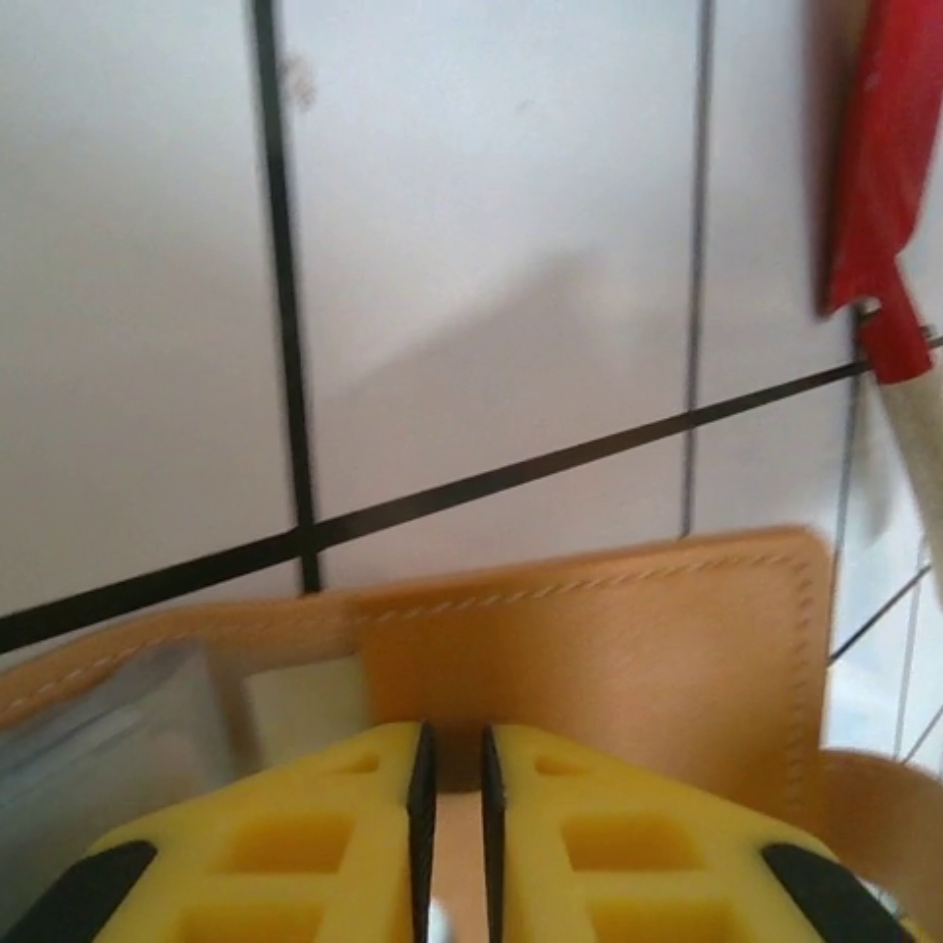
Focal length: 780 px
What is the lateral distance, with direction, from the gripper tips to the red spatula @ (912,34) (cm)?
10.9 centimeters to the right.
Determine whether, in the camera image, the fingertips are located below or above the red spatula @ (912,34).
Below.
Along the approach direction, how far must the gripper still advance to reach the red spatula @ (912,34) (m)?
0.143 meters.
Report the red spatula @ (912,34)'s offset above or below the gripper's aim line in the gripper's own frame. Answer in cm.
8.5 centimeters up.
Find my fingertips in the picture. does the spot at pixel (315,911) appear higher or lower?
Lower.
